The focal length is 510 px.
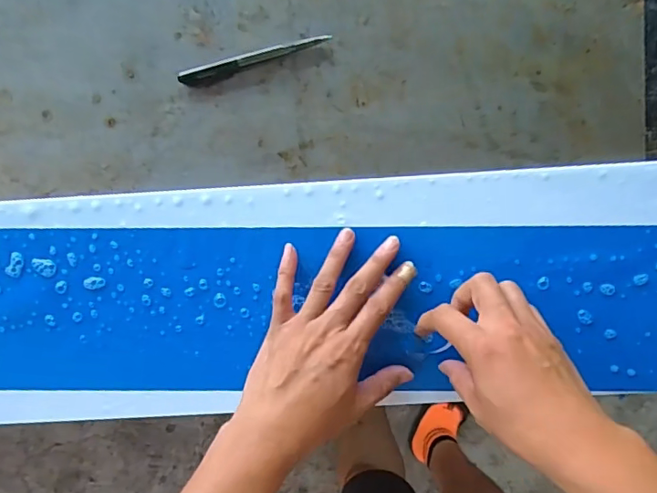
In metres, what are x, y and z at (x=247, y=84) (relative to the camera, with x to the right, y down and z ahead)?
(-0.069, -0.139, 0.440)

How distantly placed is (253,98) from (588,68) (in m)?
0.284

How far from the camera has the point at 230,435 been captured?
371 millimetres

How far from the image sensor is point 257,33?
0.435 m

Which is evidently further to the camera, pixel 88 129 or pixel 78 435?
pixel 78 435

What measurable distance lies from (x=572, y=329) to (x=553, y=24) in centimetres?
25.9

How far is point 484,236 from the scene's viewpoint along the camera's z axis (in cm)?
44.0

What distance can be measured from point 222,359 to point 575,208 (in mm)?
331

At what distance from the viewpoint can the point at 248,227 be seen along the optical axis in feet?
1.456

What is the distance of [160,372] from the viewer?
464 mm

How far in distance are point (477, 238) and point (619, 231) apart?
4.69 inches

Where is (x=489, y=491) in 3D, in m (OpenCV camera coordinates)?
(0.289, 0.440, 0.921)

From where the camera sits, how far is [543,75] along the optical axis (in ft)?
1.415

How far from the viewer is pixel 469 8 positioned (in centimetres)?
42.6

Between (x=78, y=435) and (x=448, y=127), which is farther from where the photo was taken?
(x=78, y=435)

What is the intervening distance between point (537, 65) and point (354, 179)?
0.181m

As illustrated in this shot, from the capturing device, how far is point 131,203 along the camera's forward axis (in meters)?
0.444

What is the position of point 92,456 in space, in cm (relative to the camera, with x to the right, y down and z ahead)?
(-57.3, 50.9, 124.5)

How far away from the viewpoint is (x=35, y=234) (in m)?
0.450

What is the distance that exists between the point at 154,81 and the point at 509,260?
0.341m

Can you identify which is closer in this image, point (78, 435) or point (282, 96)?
point (282, 96)
